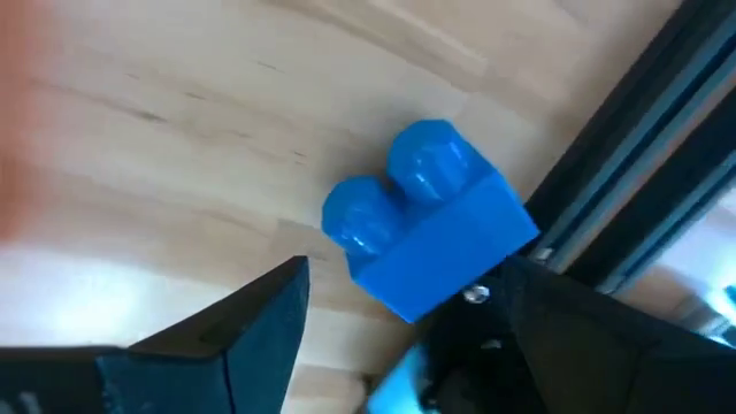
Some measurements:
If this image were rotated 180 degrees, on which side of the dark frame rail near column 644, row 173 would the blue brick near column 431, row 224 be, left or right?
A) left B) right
B)
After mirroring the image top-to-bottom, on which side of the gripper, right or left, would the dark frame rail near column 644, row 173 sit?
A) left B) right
B)
